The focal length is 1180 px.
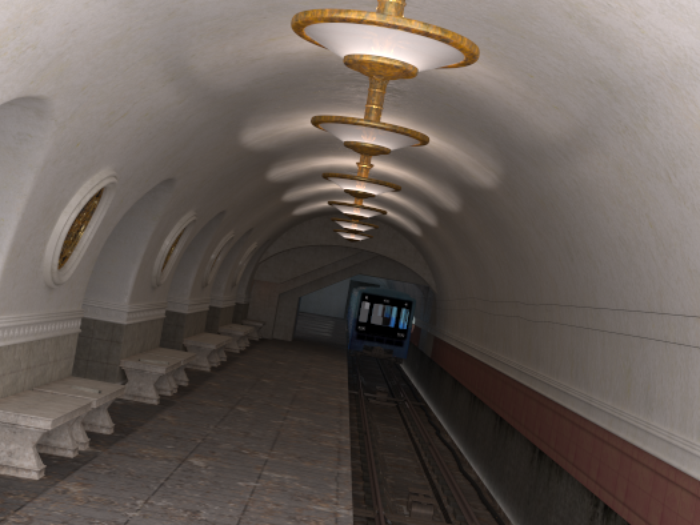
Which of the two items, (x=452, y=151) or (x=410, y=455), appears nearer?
(x=452, y=151)

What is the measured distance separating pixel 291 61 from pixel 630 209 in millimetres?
3313

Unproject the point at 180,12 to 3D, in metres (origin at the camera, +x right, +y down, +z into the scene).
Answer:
(-1.15, -1.70, 8.09)

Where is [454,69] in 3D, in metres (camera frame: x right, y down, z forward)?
(0.90, -1.67, 10.26)

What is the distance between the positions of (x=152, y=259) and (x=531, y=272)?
5.19 meters

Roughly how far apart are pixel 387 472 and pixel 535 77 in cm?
1263

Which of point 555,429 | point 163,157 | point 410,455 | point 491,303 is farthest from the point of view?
point 410,455

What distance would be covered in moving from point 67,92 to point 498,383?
13.1m

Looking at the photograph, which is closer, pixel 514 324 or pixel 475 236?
pixel 514 324

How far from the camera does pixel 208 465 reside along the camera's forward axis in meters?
11.5

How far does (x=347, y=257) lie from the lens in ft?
117

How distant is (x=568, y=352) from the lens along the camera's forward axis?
1428 cm

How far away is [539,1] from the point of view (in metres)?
7.33

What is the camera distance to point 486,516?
17.2 metres

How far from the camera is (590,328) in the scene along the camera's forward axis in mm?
12994

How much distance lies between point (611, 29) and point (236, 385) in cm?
1360

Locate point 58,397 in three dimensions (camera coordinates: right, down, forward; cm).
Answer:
(-265, 123, 1075)

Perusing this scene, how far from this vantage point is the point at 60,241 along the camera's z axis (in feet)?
34.5

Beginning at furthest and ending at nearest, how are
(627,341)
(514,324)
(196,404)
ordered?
1. (514,324)
2. (196,404)
3. (627,341)

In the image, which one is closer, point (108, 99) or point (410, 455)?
point (108, 99)

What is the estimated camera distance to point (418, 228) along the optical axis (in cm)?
2833

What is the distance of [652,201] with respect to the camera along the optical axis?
9054 millimetres

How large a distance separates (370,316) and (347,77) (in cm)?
3157
